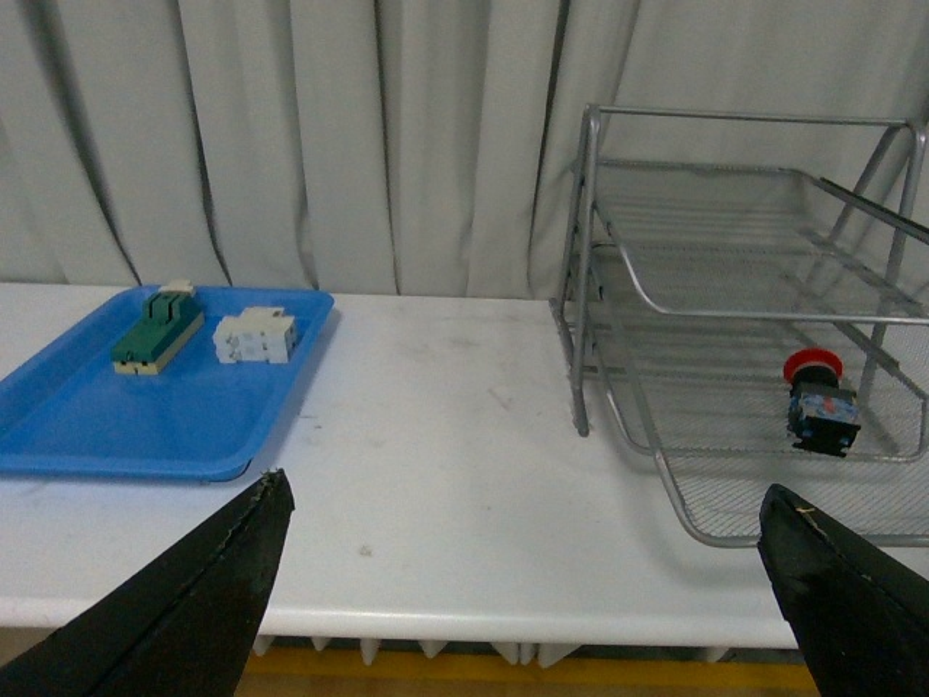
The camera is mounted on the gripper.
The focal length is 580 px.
Fingertips: closer than 86 centimetres to the button @ (820,400)? Write 1 for yes and 0 for no.
1

Is the gripper more to the left than the rack @ (697,308) is? Write 1 for yes and 0 for no.
1

would 20 centimetres of forward travel leave the gripper short of the rack @ (697,308)
Write 1 for yes and 0 for no.
1

